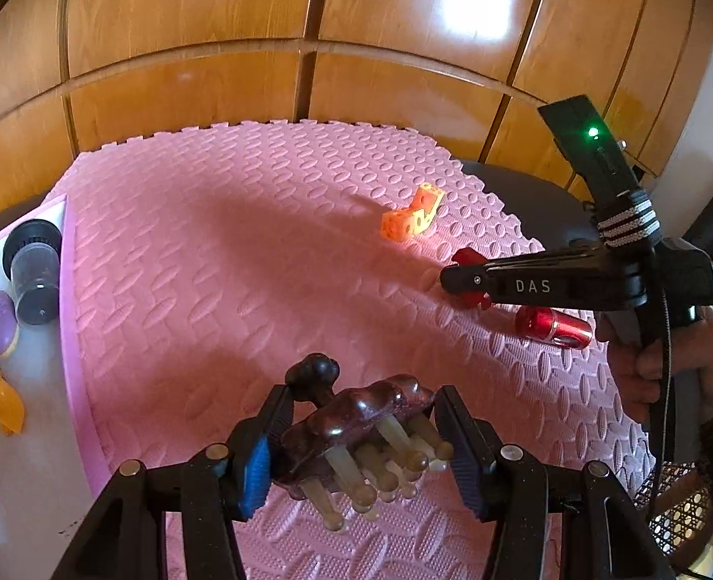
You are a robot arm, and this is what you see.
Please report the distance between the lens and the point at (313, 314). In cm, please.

19.3 cm

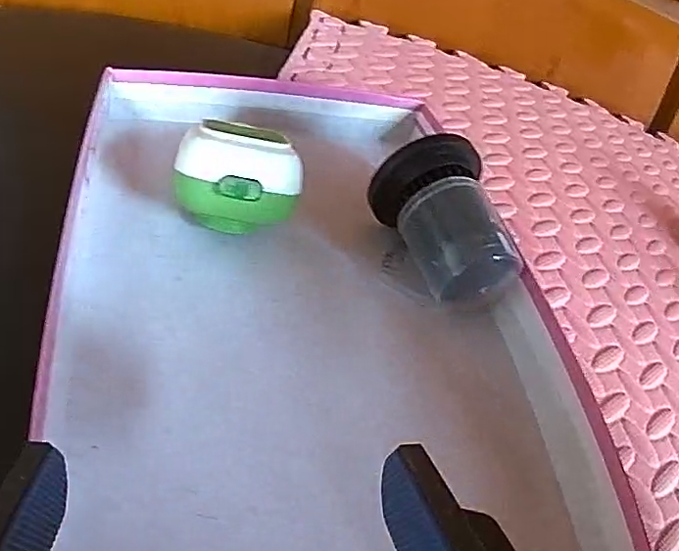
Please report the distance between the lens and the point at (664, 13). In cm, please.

48.1 cm

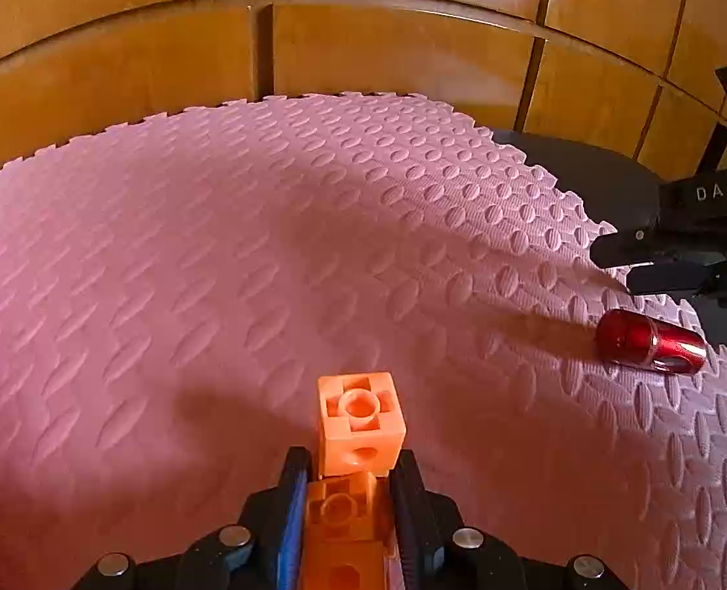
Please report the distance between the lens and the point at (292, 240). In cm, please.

21.5 cm

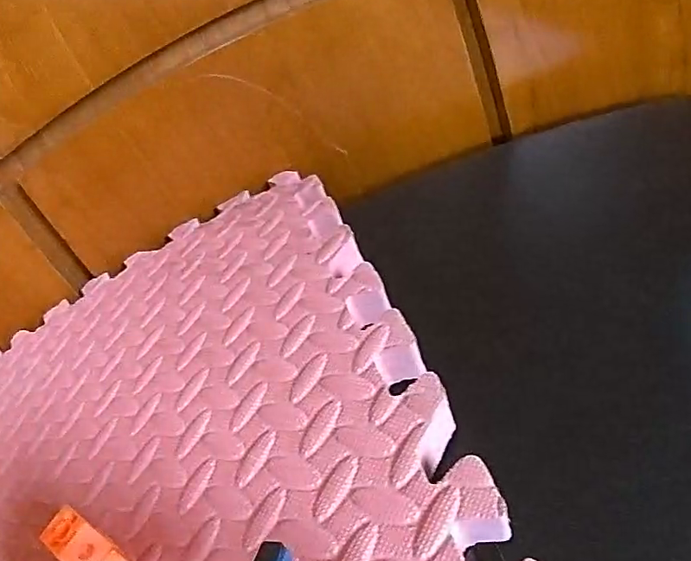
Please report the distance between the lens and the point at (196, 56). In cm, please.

36.8 cm

